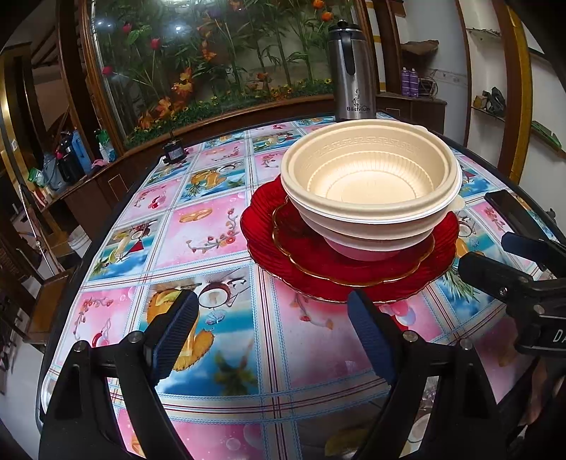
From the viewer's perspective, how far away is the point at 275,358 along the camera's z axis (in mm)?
142

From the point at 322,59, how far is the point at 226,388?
1.637 meters

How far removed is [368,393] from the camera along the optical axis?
0.346 ft

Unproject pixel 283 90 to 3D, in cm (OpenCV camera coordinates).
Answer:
(7.5, -90.4, 118.1)

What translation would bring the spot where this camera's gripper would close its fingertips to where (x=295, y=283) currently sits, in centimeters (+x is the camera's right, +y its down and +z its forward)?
(1.6, 0.0, 1.4)

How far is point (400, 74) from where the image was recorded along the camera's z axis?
1.043m

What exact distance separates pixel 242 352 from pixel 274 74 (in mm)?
1474

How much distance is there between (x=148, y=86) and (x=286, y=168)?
4.826 feet

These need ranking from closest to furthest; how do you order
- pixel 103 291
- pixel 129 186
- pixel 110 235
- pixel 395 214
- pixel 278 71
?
1. pixel 395 214
2. pixel 103 291
3. pixel 110 235
4. pixel 278 71
5. pixel 129 186

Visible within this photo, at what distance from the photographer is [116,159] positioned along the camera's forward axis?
1.164 m

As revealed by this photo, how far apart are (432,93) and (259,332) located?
1.911 meters

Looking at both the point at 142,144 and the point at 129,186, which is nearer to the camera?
the point at 142,144

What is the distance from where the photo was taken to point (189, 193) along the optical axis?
1.253 ft

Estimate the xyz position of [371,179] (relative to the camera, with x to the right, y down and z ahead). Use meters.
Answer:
(0.100, -0.053, 0.199)

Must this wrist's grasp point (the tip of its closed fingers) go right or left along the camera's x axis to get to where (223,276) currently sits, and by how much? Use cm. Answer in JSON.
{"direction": "left", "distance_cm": 4.9}

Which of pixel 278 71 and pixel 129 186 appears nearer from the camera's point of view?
pixel 278 71

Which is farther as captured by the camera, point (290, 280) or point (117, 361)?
point (290, 280)

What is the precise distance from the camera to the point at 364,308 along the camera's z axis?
0.295 ft

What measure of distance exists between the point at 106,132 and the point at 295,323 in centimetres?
161.7

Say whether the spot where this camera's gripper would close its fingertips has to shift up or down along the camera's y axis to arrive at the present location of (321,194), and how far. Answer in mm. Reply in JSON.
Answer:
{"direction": "up", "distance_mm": 71}

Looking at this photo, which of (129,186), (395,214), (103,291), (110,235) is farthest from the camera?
(129,186)

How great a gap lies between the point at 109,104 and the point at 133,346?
1660mm

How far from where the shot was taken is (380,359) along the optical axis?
67 mm

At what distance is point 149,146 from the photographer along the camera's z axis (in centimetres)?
117.6

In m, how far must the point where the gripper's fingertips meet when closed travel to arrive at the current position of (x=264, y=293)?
0.065

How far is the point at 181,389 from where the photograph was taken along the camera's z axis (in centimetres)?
12.8

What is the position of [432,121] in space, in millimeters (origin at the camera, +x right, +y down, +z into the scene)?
(1200, -828, 1146)
